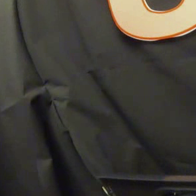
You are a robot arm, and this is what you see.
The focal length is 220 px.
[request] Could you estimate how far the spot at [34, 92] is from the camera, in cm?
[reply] about 76.6 cm
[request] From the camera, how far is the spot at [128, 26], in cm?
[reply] about 55.4 cm
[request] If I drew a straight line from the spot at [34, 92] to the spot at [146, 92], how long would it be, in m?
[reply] about 0.404 m
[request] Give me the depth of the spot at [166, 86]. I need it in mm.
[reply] about 561 mm
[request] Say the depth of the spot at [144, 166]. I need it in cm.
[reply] about 78.1 cm
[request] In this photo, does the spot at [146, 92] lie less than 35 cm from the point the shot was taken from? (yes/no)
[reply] no
